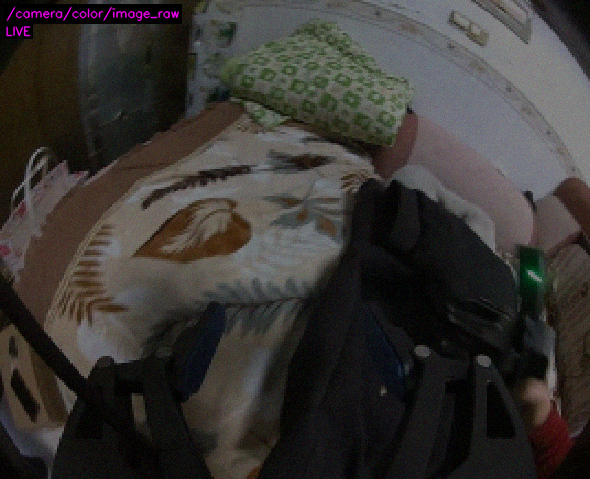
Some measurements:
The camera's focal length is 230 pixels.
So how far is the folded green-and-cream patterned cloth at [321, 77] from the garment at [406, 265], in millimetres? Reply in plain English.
Somewhere around 484 mm.

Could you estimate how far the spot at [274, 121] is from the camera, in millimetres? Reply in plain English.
Roughly 542 mm from the viewpoint.

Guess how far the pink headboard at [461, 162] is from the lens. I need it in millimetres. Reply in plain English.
530 mm or so.

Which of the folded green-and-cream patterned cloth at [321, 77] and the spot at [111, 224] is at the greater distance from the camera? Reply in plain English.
The folded green-and-cream patterned cloth at [321, 77] is the farther one.

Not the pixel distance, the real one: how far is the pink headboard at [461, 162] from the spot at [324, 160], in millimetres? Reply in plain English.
The distance is about 456 mm.

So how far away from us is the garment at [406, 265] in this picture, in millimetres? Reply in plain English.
It's about 277 mm away.

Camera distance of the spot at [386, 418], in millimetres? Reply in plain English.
Approximately 149 mm.

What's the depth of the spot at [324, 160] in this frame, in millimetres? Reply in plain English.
It's 495 mm away.

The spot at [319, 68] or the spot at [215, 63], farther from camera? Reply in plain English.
Probably the spot at [215, 63].

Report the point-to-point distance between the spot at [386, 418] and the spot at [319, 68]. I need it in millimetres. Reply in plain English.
About 682 mm apart.

